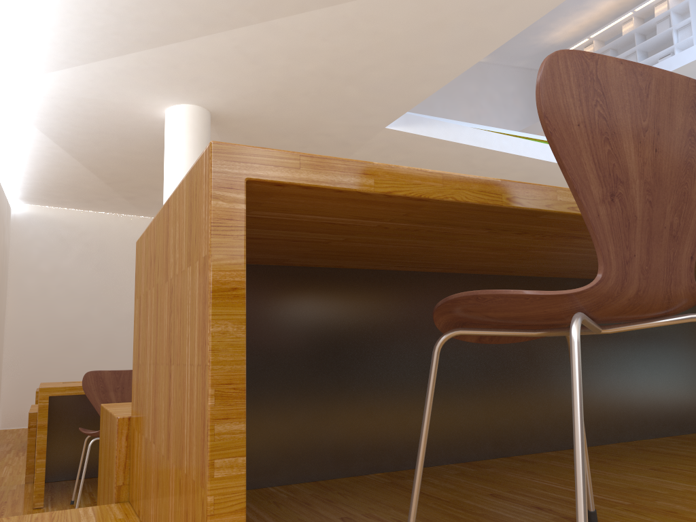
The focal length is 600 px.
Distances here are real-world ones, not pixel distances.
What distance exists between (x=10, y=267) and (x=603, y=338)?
8.79 meters

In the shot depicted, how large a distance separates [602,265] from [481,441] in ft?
3.78

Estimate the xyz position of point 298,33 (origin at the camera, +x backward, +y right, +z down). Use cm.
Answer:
(-468, -39, -176)

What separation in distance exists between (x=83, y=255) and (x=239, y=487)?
9.28 metres

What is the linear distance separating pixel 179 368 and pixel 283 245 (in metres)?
0.45

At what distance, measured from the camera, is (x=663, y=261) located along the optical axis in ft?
2.68

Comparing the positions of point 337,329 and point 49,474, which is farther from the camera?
point 49,474

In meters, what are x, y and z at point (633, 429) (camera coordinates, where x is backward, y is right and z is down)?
(-2.07, 0.98, 0.58)

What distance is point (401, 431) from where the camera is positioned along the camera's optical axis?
5.50 feet

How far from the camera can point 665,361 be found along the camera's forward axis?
220 cm

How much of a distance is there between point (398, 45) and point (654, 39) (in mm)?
7838

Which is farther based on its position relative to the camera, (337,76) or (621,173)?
(337,76)

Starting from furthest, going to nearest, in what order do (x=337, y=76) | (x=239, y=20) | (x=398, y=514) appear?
(x=337, y=76)
(x=239, y=20)
(x=398, y=514)

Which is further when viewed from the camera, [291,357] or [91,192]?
[91,192]

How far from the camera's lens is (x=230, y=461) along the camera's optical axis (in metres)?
0.75

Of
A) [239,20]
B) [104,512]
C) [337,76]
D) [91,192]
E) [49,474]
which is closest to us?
[104,512]

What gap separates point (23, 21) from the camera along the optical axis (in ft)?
13.8

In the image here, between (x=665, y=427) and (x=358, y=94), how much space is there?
14.1ft

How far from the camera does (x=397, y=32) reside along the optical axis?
187 inches

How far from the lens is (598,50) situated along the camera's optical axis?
11639 mm

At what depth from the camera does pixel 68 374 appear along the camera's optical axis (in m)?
8.84

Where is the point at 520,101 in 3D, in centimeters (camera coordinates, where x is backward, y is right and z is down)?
(-1374, 394, -363)

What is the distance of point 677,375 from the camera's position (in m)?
2.22
